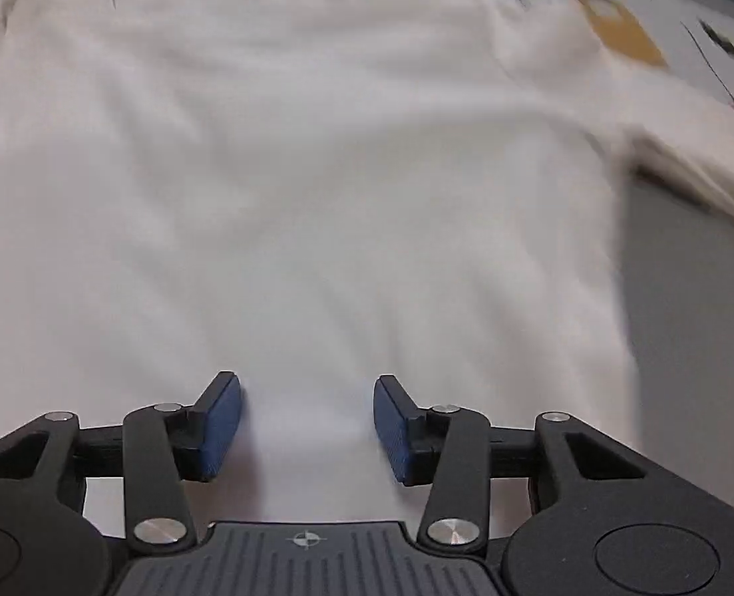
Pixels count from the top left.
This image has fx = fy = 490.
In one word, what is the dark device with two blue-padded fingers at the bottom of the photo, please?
Gripper
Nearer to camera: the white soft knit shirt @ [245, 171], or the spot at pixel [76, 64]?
white soft knit shirt @ [245, 171]
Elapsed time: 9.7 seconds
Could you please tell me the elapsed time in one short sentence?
The elapsed time is 9.7 seconds.
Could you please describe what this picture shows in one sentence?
A dark robotic gripper with two open, blue-padded fingers is held over a piece of white fabric that looks like a shirt, lying on a grey surface.
